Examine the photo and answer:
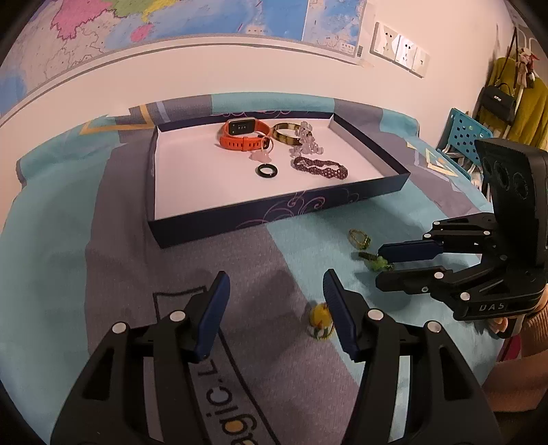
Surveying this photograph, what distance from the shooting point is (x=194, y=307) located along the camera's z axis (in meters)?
0.082

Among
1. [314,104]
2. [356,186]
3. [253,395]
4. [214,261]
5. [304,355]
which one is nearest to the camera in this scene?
[253,395]

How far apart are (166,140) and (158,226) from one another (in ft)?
0.577

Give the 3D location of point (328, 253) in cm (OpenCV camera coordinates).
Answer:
(4.4, 2.7, 17.1)

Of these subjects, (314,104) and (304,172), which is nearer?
(304,172)

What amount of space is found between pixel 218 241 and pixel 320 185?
129 mm

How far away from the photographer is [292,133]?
1.020 feet

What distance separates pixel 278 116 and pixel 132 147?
228 millimetres

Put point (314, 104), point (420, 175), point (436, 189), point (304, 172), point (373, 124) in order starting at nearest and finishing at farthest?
1. point (304, 172)
2. point (436, 189)
3. point (420, 175)
4. point (314, 104)
5. point (373, 124)

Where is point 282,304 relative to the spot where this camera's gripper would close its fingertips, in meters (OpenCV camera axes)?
(0.005, 0.022, 0.006)

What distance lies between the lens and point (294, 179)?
0.230m

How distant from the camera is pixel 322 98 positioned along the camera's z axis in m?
0.377

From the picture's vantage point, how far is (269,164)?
233mm

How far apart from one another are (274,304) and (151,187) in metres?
0.138

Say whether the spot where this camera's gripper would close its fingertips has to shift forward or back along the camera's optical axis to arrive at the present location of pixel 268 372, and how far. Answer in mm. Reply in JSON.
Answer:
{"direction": "back", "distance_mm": 28}

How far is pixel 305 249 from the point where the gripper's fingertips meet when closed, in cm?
4.8

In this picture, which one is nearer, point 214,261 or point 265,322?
point 265,322

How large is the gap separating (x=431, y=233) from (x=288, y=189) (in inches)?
5.86

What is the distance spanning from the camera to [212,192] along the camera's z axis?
19.7 cm

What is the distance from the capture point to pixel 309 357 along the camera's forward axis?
0.112 meters

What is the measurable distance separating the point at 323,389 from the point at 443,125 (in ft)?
3.304

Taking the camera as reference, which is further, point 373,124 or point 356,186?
point 373,124

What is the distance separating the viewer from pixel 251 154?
0.245 meters

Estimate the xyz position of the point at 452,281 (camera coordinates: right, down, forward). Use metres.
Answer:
(0.115, 0.039, 0.097)

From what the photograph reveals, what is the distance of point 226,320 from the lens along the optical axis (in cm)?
12.2

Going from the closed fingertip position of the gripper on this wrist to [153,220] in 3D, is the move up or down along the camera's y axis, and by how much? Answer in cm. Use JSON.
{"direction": "up", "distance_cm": 3.5}

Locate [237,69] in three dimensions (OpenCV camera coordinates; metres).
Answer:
(-0.066, -0.259, 0.288)
